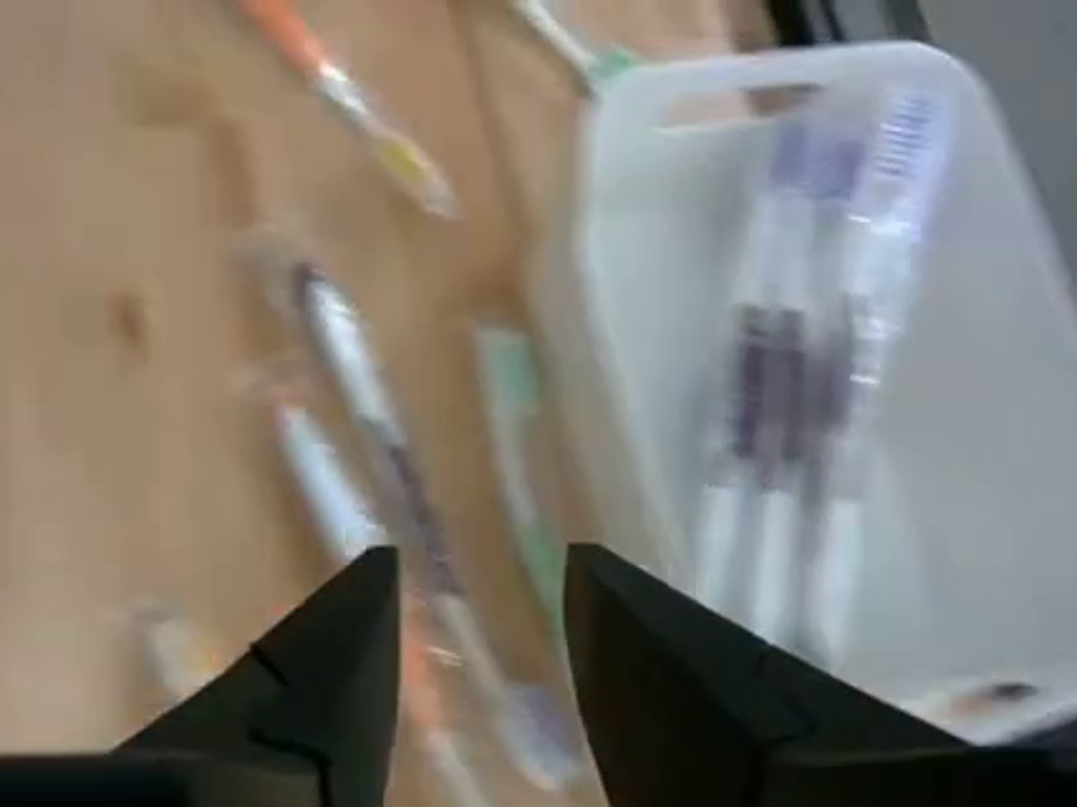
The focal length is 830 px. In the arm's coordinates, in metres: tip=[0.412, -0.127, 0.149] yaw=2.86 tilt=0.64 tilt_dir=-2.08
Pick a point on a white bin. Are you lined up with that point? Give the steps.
White bin: at (1022, 581)
Spot straight below the gripper: (372, 632)
Gap right in the image ≈ 0.201 m
Gap up in the image ≈ 0.015 m
Image right, in the arm's axes = (cos(yaw), sin(yaw)) = (cos(2.86), sin(2.86)) = (-0.961, 0.278)
Image up, in the arm's axes = (-sin(yaw), cos(yaw)) = (-0.278, -0.961)
Move = gap right × image right + gap up × image up = 0.201 × (-0.961, 0.278) + 0.015 × (-0.278, -0.961) = (-0.197, 0.041) m
Target = tip + move = (0.412, -0.127) + (-0.197, 0.041) = (0.215, -0.086) m
Distance to move = √((-0.197)² + 0.041²) = 0.201 m
Lined up (within 0.02 m)? 0.201 ≥ 0.02, so no
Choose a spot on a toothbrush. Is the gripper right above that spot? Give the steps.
Toothbrush: at (402, 155)
Spot straight below the gripper: (372, 632)
Gap right in the image ≈ 0.007 m
Gap up in the image ≈ 0.166 m
Image right, in the arm's axes = (cos(yaw), sin(yaw)) = (cos(2.86), sin(2.86)) = (-0.961, 0.278)
Image up, in the arm's axes = (-sin(yaw), cos(yaw)) = (-0.278, -0.961)
Move = gap right × image right + gap up × image up = 0.007 × (-0.961, 0.278) + 0.166 × (-0.278, -0.961) = (-0.053, -0.158) m
Target = tip + move = (0.412, -0.127) + (-0.053, -0.158) = (0.359, -0.285) m
Distance to move = √((-0.053)² + (-0.158)²) = 0.167 m
Lined up (within 0.02 m)? 0.167 ≥ 0.02, so no
